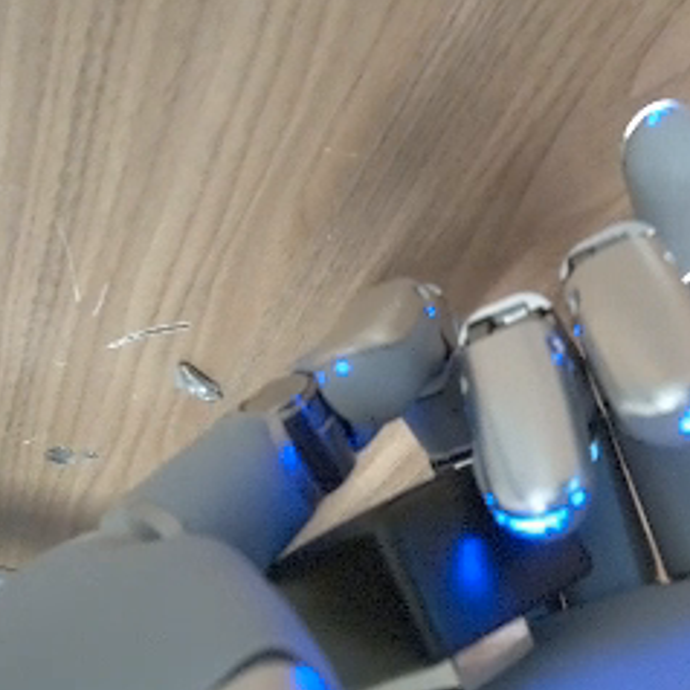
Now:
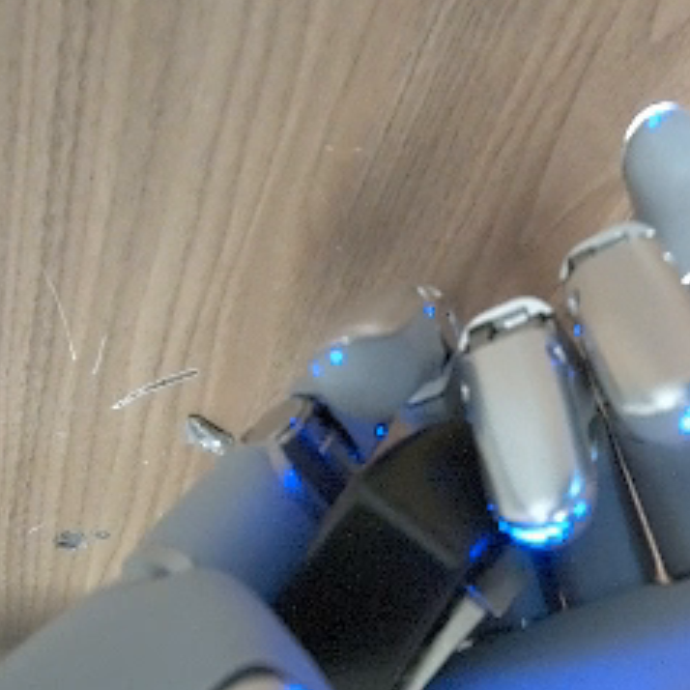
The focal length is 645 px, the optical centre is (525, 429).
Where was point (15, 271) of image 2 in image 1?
[30, 217]
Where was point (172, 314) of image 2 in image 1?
[171, 273]
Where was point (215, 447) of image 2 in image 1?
[202, 393]
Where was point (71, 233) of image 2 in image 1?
[84, 191]
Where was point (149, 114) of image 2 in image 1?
[164, 99]
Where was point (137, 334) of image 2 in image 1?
[138, 286]
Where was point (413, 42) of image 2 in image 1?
[412, 69]
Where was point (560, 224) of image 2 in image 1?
[536, 241]
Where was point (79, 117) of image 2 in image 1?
[100, 94]
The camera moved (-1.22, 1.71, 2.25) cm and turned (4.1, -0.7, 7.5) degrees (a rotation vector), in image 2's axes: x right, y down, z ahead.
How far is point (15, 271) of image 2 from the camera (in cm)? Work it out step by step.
Match in image 1: (30, 217)
Lens distortion: small, but non-square pixels can throw off triangulation
Depth ≈ 19.9 cm
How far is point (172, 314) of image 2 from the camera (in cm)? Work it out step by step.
Match in image 1: (171, 273)
Lens distortion: small, but non-square pixels can throw off triangulation
Depth ≈ 21.9 cm
